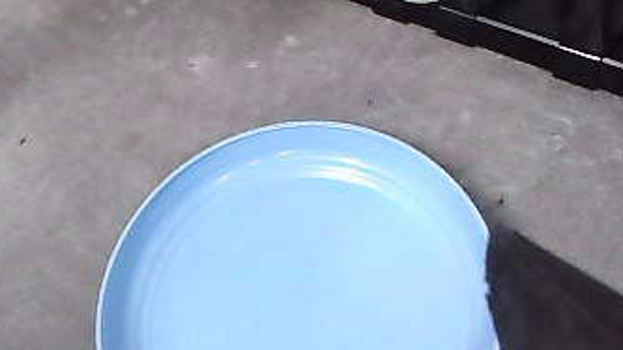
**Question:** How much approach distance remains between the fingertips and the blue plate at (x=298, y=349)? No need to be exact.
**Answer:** 0.23 m.

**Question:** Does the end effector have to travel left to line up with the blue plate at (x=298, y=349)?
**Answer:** No.

